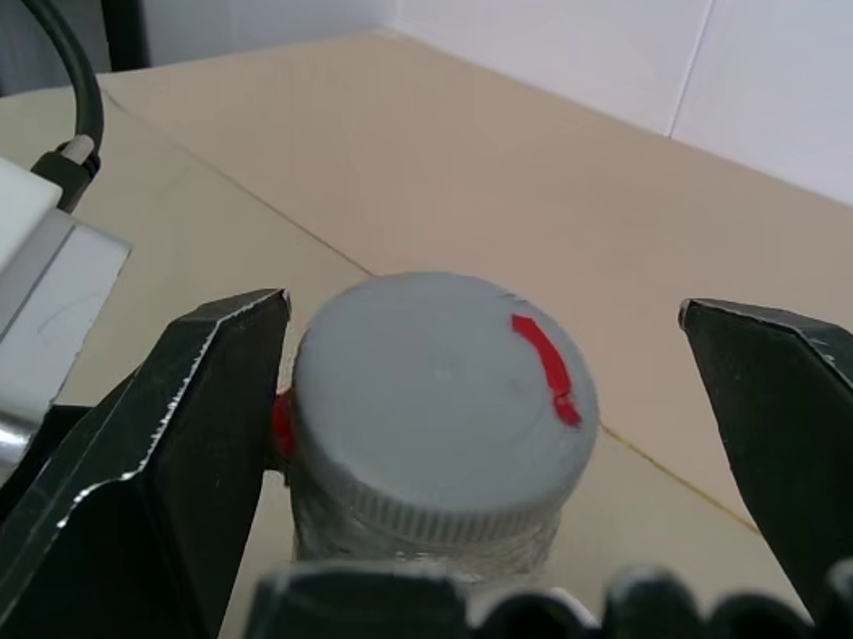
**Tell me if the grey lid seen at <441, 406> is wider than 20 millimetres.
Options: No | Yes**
Yes

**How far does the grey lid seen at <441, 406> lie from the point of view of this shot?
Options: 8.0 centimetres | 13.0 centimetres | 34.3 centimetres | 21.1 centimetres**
8.0 centimetres

